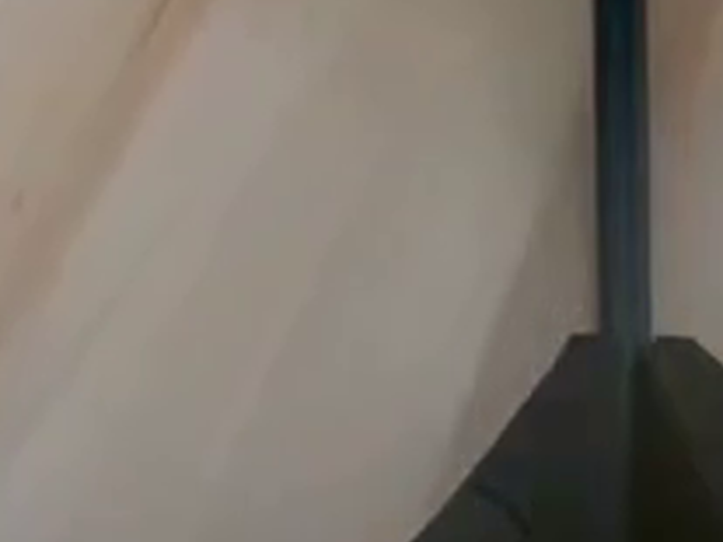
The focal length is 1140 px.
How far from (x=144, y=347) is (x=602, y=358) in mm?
46

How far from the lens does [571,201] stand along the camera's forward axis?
120 millimetres

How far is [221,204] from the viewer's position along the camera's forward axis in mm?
123

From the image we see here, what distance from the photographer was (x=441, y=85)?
0.127 m

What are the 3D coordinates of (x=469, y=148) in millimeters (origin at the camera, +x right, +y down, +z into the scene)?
(12, -13, 124)

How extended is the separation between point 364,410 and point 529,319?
19 mm

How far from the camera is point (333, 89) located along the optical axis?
12.8 centimetres

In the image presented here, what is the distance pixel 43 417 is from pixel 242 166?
0.106ft

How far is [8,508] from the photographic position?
112mm

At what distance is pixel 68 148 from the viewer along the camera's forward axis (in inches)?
5.01

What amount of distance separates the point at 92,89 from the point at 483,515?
0.079m

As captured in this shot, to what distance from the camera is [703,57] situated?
0.127m

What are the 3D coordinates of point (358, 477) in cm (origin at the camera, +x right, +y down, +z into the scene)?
(0.0, 1.9, 11.0)

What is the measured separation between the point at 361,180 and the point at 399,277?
0.040 ft

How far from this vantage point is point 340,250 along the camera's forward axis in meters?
0.120

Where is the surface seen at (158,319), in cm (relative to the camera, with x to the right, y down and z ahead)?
(-2.0, 0.5, 11.8)

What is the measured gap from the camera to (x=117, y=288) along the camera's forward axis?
120 millimetres
